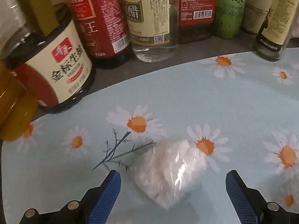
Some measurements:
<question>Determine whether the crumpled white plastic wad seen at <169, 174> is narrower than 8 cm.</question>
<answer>Yes.</answer>
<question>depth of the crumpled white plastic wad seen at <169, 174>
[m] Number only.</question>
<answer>0.114</answer>
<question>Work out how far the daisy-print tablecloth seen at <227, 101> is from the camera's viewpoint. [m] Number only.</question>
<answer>0.188</answer>
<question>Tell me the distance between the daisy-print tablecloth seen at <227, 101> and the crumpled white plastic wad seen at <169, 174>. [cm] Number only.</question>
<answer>11.9</answer>
